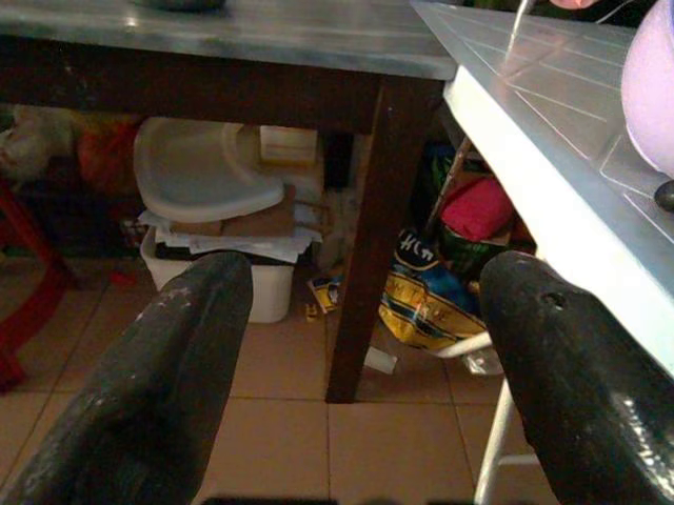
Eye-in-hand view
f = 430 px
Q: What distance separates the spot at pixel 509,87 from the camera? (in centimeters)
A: 37.1 centimeters.
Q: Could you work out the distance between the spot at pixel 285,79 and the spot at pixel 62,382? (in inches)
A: 31.7 inches.
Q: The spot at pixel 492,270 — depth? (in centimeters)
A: 9.7 centimeters.
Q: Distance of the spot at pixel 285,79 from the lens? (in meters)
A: 0.429 meters.
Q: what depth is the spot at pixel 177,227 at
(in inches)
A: 32.8 inches.
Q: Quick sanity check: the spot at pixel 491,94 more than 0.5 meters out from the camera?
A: No.
